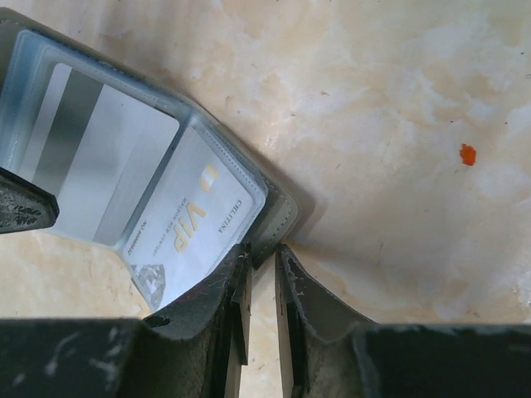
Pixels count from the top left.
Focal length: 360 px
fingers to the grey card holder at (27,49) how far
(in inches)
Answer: ~4.8 inches
